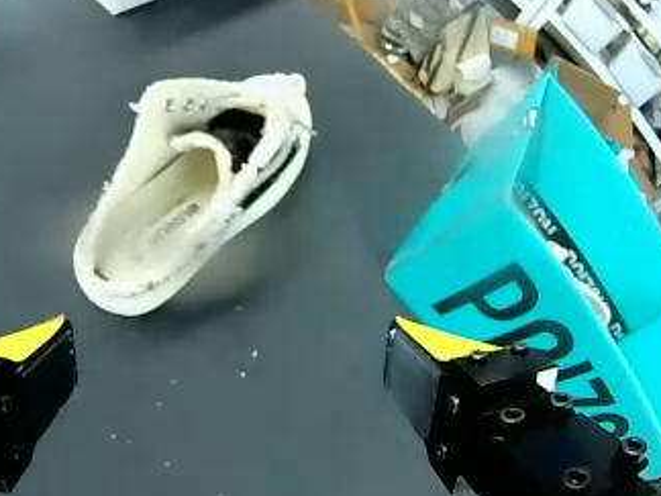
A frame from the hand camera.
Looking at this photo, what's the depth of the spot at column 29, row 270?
Approx. 25.5cm.
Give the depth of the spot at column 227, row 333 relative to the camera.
Approx. 31.4cm.
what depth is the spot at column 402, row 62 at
Approx. 174.2cm.
